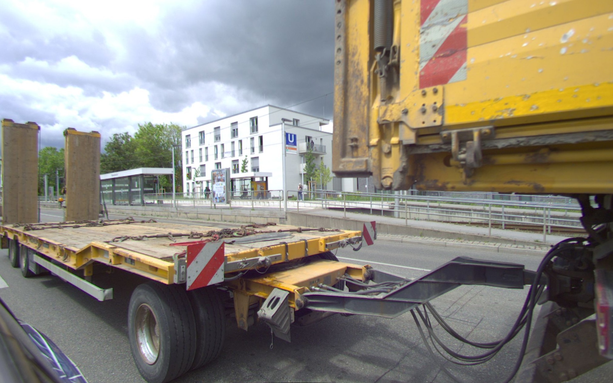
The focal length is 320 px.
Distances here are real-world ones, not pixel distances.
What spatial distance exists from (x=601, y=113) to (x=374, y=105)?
3124cm

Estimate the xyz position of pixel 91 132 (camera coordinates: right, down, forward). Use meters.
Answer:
(-6.44, -1.73, 9.78)

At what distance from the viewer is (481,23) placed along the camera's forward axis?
3.40 ft

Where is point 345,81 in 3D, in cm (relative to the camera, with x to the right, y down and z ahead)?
(17, -41, 122)

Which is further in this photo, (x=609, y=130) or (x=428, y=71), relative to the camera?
(x=609, y=130)

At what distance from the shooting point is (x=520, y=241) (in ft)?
27.0

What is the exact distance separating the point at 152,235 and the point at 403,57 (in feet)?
16.5

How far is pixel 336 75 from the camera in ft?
4.06

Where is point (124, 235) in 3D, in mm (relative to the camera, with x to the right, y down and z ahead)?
(-2829, 690, 5068)

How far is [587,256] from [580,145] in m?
23.0

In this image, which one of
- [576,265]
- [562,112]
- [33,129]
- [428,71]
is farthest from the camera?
[562,112]

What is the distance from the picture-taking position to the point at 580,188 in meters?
24.1

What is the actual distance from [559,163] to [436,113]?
30712 millimetres

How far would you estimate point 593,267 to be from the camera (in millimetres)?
6432

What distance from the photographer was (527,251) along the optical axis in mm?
7738

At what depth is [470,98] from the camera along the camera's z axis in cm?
115

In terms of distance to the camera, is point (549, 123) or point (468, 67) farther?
point (549, 123)

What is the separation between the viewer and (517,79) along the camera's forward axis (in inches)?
101

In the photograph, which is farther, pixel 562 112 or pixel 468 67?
pixel 562 112

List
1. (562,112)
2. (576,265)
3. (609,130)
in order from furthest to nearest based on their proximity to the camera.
(562,112), (609,130), (576,265)

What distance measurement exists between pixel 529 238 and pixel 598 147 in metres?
22.2

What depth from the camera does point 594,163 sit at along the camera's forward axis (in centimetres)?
2372

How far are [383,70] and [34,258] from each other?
6.25 m
